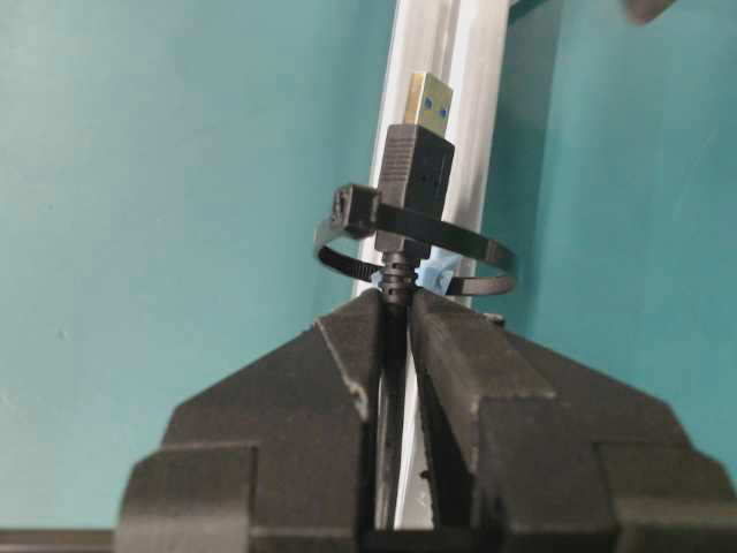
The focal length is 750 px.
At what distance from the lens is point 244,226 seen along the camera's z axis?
213mm

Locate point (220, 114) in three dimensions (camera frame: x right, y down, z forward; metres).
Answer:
(-0.042, -0.050, 0.217)

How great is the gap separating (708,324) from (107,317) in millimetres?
170

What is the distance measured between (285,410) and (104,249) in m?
0.15

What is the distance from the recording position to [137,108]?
216 millimetres

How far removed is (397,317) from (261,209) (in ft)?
0.25

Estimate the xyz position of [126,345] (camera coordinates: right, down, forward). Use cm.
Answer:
(-6.6, 1.6, 20.7)

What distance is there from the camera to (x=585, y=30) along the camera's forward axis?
227 millimetres

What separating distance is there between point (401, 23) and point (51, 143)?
10.5 centimetres

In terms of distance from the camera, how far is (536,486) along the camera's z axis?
70 millimetres

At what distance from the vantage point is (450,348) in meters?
0.11

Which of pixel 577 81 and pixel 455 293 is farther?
pixel 577 81

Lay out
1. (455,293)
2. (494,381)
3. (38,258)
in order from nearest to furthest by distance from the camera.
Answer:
(494,381)
(455,293)
(38,258)

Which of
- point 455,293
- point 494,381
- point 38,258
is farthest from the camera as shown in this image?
point 38,258

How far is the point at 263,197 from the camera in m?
0.21

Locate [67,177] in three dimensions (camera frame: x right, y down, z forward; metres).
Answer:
(-0.084, -0.031, 0.212)

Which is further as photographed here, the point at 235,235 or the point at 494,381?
the point at 235,235

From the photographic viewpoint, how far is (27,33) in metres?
0.22

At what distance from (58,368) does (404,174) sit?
0.377 feet

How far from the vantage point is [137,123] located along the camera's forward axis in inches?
8.49

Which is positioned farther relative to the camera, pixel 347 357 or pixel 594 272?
pixel 594 272

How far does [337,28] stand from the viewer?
0.731 feet

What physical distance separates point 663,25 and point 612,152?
45 millimetres
